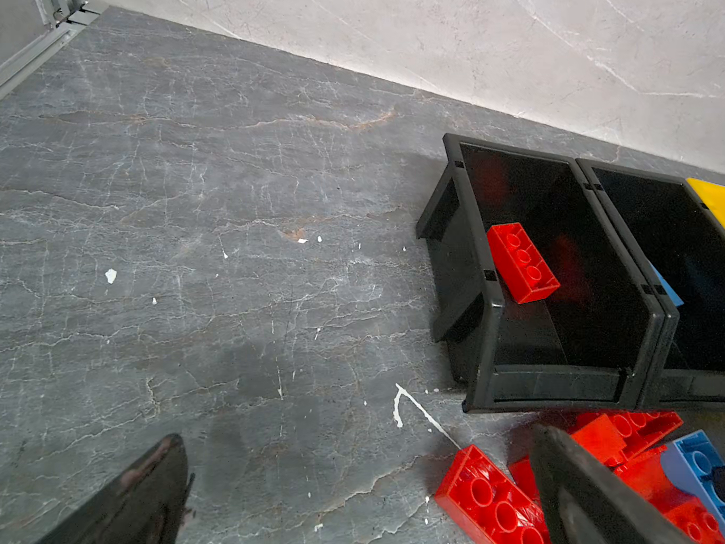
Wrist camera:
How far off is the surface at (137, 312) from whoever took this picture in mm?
227

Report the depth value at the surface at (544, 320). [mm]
292

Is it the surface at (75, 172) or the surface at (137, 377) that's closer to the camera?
surface at (137, 377)

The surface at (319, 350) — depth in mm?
241

